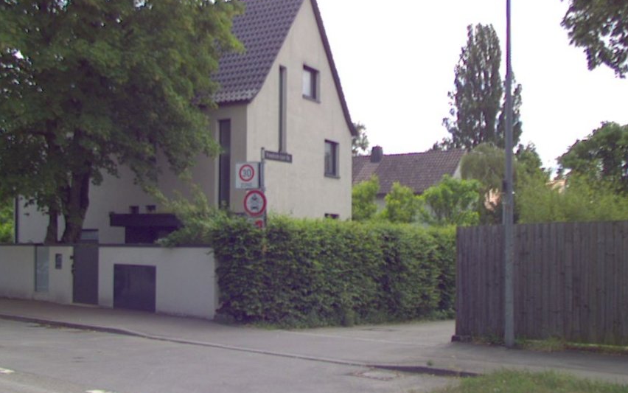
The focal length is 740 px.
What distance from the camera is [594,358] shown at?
34.0 feet

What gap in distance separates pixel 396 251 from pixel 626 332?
426 inches

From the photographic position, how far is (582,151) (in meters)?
76.9

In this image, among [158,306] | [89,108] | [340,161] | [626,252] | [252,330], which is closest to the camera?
[626,252]

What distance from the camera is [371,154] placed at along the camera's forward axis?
1945 inches

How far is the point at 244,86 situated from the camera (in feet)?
82.0

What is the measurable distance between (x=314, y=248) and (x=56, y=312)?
6.85m

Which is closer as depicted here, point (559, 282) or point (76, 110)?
point (559, 282)

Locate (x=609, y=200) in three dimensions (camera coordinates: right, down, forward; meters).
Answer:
(6.41, 0.11, 16.31)

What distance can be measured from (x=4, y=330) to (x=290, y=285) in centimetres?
616

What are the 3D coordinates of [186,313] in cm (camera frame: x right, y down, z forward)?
(-287, 259, 1642)

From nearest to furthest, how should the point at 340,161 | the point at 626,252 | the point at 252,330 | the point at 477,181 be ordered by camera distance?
the point at 626,252, the point at 252,330, the point at 340,161, the point at 477,181

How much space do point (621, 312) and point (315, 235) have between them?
26.4 feet

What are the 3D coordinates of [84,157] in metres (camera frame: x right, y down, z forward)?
(-6.06, -1.00, 19.20)

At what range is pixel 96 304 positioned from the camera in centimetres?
1869

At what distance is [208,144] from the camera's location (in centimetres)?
2024

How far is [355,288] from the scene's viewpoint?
62.9 feet

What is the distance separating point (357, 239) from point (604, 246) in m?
8.99

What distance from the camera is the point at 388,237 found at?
69.3ft

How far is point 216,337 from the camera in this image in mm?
14091

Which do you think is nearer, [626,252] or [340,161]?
[626,252]

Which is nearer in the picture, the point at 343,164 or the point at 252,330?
the point at 252,330

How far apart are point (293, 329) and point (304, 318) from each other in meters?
0.69
